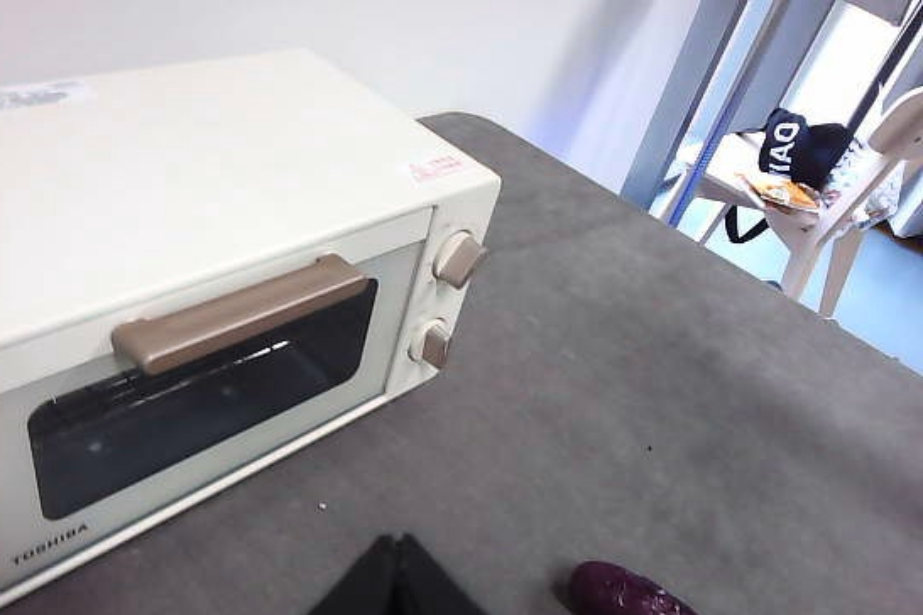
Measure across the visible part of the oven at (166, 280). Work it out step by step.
True size ≈ 26.7 cm
Edges: (61, 83), (265, 466)
Apparent size = √((265 - 61)² + (466 - 83)²) = 434 px
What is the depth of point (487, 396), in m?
0.66
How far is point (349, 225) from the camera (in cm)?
42.2
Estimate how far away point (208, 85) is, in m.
0.51
